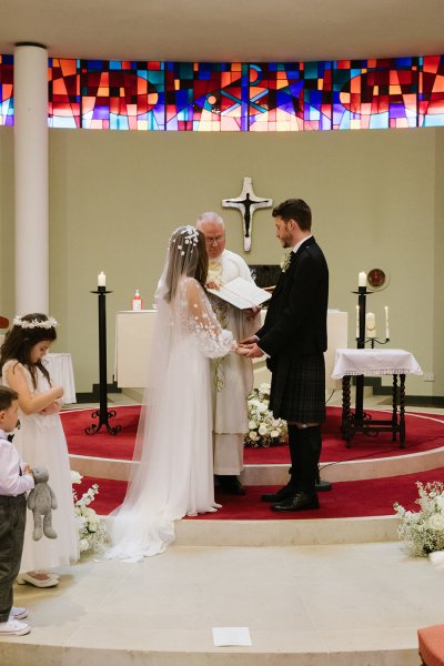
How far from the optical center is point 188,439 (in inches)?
204

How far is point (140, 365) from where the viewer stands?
7.73 m

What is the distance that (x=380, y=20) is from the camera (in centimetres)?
1013

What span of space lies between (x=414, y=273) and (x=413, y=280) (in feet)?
0.29

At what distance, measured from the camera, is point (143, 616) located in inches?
156

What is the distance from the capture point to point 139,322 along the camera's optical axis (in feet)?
25.5

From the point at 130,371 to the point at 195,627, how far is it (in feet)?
13.4

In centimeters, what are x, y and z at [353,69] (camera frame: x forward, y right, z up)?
(1176, 179, 358)

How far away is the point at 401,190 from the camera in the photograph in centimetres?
1143

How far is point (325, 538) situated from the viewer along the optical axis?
5070mm

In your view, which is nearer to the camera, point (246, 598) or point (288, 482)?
point (246, 598)

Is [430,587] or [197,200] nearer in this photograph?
[430,587]

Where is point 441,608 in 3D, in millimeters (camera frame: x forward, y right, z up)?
(4023, 1019, -1282)

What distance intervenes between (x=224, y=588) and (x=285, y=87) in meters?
8.87

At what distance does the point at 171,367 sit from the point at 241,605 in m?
1.65

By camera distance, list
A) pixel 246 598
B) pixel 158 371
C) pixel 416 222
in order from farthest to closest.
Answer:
1. pixel 416 222
2. pixel 158 371
3. pixel 246 598

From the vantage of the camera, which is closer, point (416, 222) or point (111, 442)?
point (111, 442)

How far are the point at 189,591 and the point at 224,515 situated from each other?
95 centimetres

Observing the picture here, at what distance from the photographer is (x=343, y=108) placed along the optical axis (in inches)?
464

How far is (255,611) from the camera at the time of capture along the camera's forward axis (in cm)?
402

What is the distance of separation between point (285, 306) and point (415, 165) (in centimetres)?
681

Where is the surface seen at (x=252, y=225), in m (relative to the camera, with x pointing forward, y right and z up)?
(11.59, 0.41, 1.43)

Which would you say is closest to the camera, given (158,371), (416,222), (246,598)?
(246,598)
